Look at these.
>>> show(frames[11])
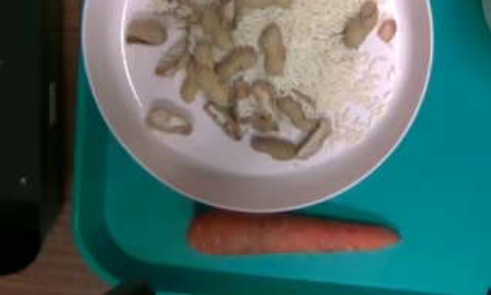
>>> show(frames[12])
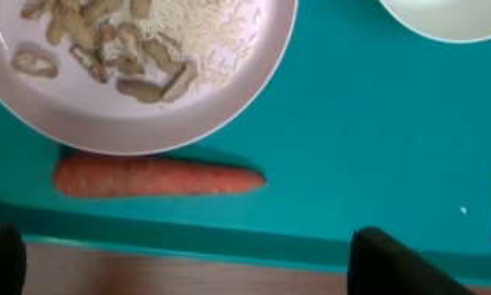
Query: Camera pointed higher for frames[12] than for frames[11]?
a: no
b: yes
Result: a
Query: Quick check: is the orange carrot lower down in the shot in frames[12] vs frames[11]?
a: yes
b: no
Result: b
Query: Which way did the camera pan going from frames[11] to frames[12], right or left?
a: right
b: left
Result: a
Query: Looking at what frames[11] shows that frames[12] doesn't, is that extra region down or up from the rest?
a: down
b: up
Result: b
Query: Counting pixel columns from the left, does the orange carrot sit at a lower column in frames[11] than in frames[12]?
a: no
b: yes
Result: a
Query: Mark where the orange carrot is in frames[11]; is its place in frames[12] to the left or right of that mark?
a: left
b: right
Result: a
